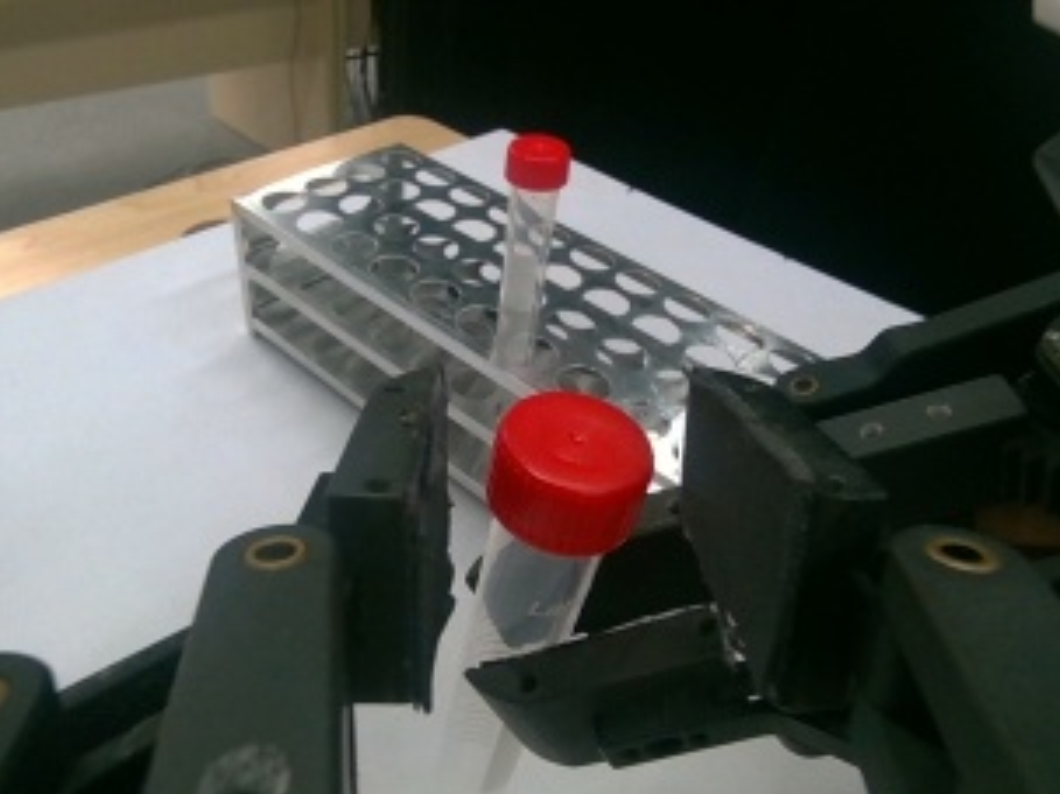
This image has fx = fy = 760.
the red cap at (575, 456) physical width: 0.8 in
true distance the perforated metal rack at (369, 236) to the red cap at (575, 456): 9.4 in
